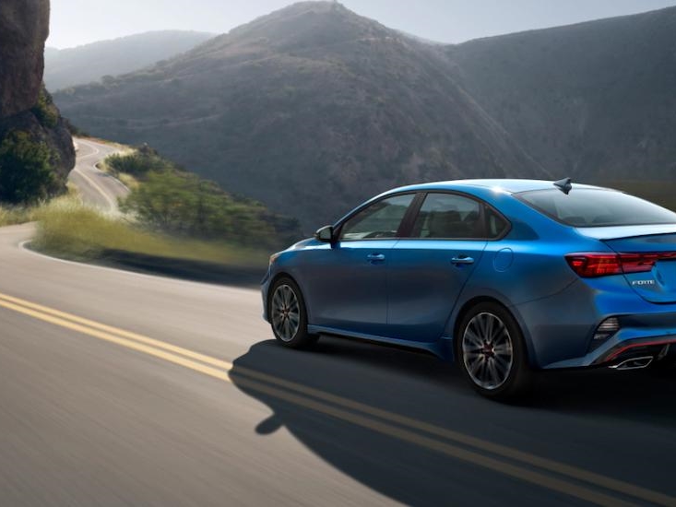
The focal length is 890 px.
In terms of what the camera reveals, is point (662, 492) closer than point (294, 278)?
Yes

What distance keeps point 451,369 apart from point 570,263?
1.95 meters

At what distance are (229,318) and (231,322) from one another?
0.91 ft

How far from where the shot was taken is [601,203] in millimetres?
6176

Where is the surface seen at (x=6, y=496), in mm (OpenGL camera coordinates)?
(-1536, -1128, -4203)

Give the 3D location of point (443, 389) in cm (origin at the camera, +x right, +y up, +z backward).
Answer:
(74, -96, -627)

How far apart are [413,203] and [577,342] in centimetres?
205

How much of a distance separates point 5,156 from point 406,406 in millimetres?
56522

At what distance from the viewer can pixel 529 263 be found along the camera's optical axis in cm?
555

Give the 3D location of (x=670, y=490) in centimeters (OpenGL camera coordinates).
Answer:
(153, -109, -404)

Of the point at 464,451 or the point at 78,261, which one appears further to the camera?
the point at 78,261

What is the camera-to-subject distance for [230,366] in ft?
23.5

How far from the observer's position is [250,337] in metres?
8.56

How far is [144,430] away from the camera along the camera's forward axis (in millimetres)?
5309

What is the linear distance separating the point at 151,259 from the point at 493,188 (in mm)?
12209

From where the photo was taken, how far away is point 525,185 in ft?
21.2

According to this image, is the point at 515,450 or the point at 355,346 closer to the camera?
the point at 515,450

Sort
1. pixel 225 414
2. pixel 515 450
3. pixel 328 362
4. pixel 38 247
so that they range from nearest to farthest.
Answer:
pixel 515 450 < pixel 225 414 < pixel 328 362 < pixel 38 247

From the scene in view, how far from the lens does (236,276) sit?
1478cm

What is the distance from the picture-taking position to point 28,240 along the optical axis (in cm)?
2699

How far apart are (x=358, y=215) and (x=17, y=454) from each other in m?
3.54

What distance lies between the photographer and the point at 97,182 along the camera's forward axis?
228ft

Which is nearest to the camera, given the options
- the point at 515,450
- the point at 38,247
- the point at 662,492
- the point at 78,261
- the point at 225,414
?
the point at 662,492
